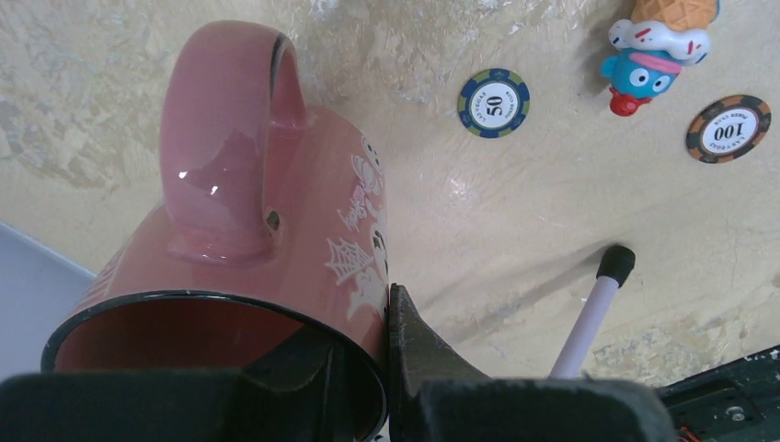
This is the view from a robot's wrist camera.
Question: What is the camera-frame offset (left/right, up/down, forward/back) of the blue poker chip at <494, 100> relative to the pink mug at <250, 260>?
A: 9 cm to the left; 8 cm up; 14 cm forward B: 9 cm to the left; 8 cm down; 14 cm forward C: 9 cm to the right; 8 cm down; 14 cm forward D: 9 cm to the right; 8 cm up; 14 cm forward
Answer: D

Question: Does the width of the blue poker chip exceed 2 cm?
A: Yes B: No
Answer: A

